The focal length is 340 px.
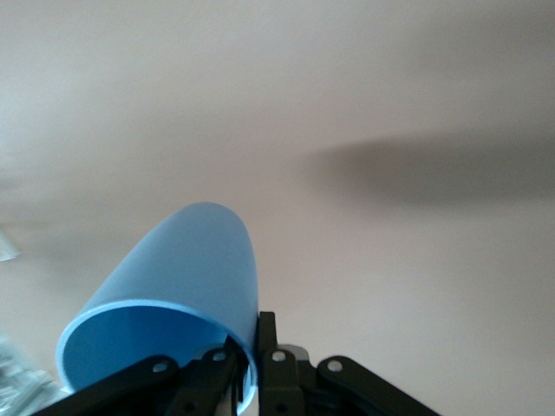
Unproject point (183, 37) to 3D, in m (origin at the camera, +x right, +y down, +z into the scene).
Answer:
(-0.092, -0.164, 0.318)

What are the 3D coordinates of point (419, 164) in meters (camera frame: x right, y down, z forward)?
(0.125, -0.040, 0.299)

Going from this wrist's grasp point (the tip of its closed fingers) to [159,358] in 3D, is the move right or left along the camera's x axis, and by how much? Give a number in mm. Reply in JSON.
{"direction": "left", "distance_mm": 30}

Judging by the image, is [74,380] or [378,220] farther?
[378,220]

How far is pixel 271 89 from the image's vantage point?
1.027 feet

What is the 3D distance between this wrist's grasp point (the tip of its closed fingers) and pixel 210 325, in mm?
32

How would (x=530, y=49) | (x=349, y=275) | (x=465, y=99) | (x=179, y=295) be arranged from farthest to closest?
(x=349, y=275), (x=465, y=99), (x=530, y=49), (x=179, y=295)

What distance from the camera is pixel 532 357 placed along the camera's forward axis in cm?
36.8

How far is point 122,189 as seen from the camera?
47.4 cm

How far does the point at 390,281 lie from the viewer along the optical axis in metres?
0.384

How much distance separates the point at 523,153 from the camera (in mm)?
264

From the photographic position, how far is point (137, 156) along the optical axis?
1.401 feet

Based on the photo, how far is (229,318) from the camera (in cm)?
12.3

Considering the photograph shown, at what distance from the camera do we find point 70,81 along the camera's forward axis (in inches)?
15.81

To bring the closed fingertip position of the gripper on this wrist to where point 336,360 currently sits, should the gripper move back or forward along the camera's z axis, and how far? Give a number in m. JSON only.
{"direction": "back", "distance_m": 0.053}

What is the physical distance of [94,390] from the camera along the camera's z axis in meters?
0.098

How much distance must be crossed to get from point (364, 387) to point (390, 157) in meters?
0.242

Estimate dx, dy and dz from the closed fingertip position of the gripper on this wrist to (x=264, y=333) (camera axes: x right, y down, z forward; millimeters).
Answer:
(5, -9, -28)

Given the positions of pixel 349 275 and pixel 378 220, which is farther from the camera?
pixel 349 275

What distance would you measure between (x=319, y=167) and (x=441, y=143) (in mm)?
113

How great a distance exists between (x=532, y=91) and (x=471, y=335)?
27.5cm

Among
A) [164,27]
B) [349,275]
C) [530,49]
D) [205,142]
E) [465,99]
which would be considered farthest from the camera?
[349,275]

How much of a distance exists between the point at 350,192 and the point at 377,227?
4.8 centimetres

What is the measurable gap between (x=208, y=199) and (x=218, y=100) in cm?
13.0

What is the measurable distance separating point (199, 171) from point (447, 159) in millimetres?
266

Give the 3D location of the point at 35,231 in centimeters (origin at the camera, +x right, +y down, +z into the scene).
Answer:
(-47.3, 4.4, 64.5)

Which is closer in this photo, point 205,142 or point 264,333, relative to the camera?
point 264,333
